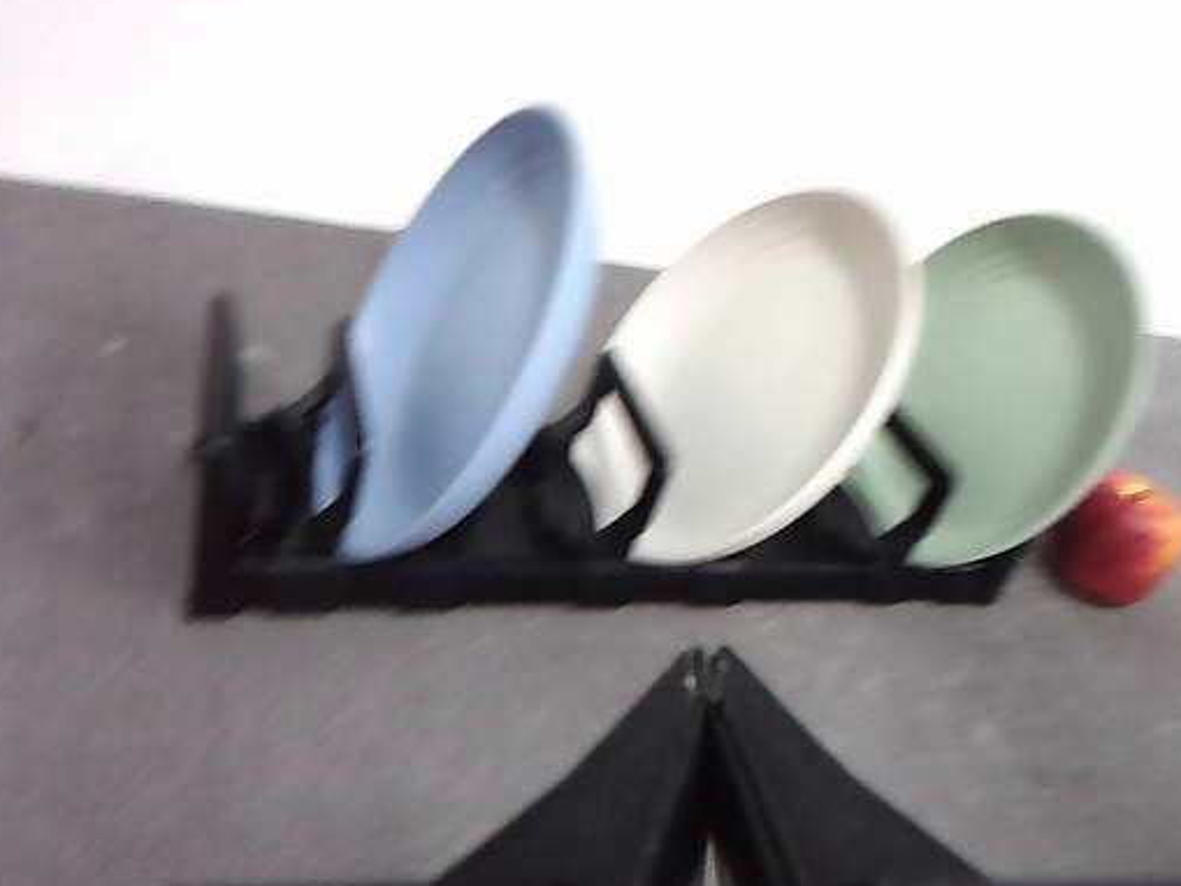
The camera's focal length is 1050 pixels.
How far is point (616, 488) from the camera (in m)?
0.54
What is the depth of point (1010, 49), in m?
0.85
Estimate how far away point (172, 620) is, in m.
0.40
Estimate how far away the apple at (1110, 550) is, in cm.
60.2
